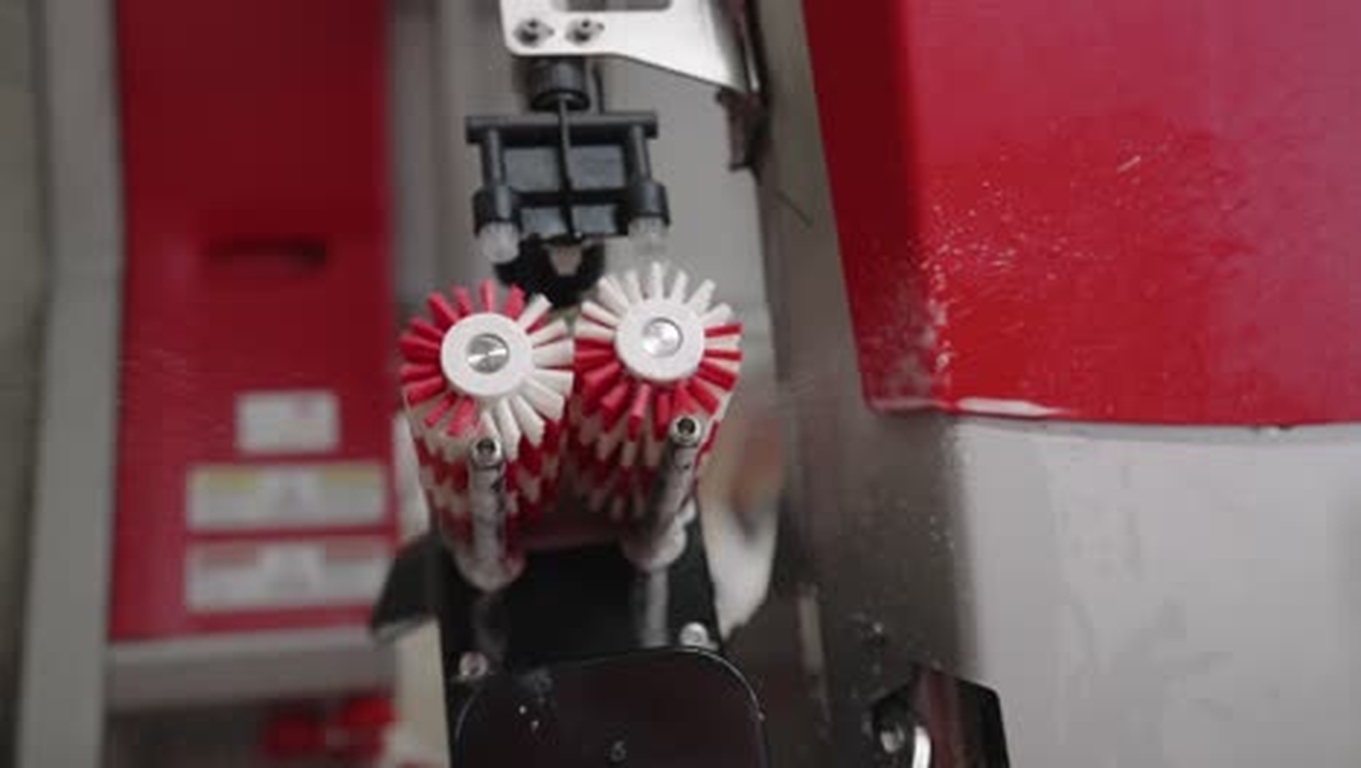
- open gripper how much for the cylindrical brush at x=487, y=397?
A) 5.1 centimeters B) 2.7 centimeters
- A
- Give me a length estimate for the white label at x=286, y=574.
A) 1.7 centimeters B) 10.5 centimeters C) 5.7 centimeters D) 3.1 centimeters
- B
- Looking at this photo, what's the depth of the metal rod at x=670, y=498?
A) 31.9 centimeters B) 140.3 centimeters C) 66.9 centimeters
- C
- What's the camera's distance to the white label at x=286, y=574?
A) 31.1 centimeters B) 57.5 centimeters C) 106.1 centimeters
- C
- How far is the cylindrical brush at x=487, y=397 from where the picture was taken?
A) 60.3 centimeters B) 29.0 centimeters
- A
